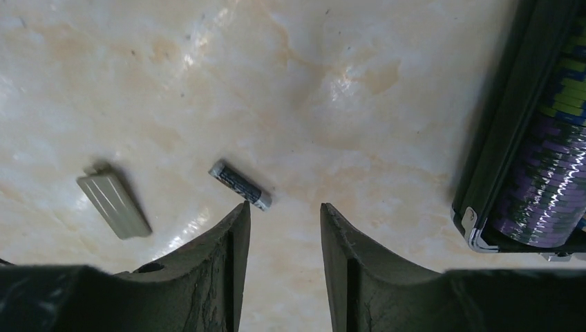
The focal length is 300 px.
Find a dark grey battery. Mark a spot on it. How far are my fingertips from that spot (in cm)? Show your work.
Where the fingertips would meet: pixel (285, 209), depth ≈ 14.9 cm
Dark grey battery: pixel (235, 181), depth ≈ 18.3 cm
Ahead = object depth - fingertip depth = 18.3 - 14.9 = 3.4 cm
Right of the fingertips ≈ -3.1 cm
Down from the fingertips ≈ -1.2 cm
Straight-line distance = sqrt(ahead^2 + right^2 + down^2) = sqrt(3.4^2 + (-3.1)^2 + (-1.2)^2) = 4.8 cm
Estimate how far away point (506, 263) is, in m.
0.230
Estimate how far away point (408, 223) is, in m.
0.208
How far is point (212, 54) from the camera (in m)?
0.150
